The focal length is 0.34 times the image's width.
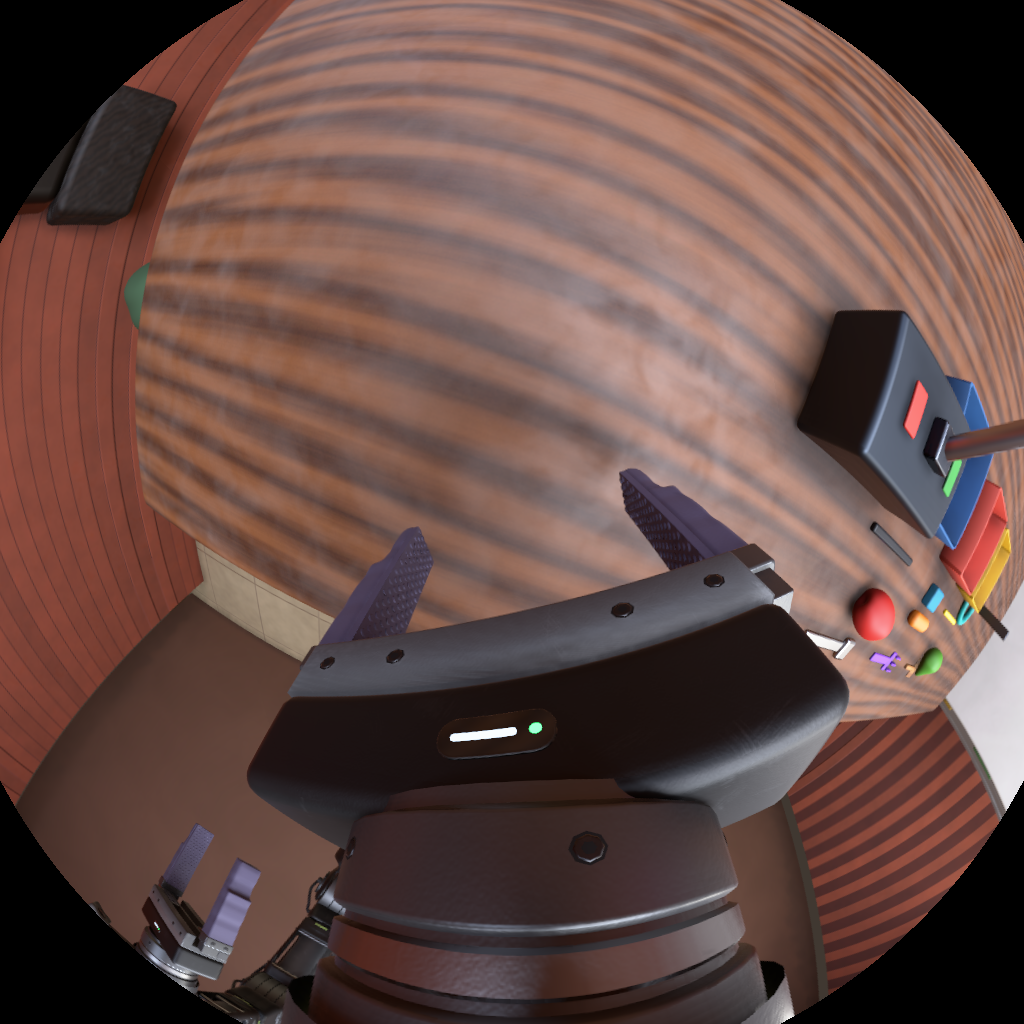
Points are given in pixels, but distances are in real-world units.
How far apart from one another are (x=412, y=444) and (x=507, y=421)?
63 mm

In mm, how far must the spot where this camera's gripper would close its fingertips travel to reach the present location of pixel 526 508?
40

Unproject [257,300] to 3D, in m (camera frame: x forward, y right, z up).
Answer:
(0.174, -0.187, 0.155)

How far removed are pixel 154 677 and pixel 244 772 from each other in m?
0.749

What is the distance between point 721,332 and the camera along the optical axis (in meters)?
0.164

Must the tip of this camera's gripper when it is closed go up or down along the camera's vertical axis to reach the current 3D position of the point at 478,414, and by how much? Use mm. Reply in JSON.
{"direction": "up", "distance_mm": 62}

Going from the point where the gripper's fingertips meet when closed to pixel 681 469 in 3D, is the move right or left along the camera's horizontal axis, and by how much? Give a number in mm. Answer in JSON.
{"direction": "right", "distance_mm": 103}

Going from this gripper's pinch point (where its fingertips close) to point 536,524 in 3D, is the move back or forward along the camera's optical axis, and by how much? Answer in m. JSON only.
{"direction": "forward", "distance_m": 0.043}

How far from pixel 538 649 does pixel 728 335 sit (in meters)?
0.210

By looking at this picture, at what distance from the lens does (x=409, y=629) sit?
0.283 metres

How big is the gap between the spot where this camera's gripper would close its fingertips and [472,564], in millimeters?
78

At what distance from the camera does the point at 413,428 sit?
20.9 cm

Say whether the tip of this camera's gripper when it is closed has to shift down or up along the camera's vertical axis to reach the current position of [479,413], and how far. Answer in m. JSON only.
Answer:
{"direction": "up", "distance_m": 0.063}

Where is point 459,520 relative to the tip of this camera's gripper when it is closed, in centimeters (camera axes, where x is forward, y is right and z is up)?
(4.7, -4.1, -0.2)

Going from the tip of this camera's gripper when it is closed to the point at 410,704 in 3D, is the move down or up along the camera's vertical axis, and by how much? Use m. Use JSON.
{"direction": "down", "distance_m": 0.031}

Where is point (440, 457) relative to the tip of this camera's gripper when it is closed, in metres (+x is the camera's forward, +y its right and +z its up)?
(0.030, -0.051, 0.038)

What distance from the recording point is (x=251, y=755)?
3.324 feet

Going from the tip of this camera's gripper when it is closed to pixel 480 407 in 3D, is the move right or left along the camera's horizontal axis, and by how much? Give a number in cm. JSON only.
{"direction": "left", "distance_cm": 2.4}

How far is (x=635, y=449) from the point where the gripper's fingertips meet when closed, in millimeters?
83

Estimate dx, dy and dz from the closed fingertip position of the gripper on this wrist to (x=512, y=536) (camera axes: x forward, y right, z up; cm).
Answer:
(4.8, -0.5, -1.3)
